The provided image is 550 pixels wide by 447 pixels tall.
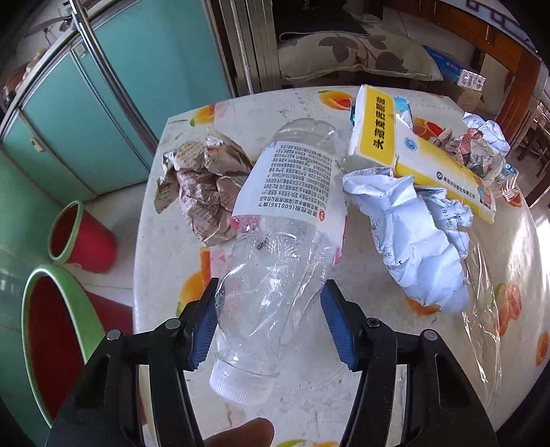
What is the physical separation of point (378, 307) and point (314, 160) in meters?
0.11

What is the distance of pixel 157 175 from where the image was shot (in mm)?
215

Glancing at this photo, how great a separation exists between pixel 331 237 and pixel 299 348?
8.3 centimetres

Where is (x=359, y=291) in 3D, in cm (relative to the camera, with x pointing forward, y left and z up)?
(13.9, -6.4, -4.8)

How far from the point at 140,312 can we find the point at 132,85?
61.7 cm

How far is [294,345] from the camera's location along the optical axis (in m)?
0.13

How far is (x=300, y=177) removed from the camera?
101 mm

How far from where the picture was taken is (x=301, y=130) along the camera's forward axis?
0.398 feet

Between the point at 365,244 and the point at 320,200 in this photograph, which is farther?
the point at 365,244

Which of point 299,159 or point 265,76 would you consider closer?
point 299,159

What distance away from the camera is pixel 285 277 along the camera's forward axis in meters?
0.09

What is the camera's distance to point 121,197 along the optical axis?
0.81 m

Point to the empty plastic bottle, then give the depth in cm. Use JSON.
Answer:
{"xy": [275, 248], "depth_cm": 9.3}

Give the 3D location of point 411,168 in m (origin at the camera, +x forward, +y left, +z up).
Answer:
(0.111, -0.091, 0.037)

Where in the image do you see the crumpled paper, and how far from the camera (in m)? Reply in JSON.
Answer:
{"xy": [413, 241], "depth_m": 0.098}

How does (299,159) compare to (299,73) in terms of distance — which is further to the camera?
(299,73)

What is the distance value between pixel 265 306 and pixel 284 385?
0.258 feet

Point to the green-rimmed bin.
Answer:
[58,330]

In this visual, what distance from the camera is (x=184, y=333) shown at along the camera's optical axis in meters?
0.07

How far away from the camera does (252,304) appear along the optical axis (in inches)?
3.56
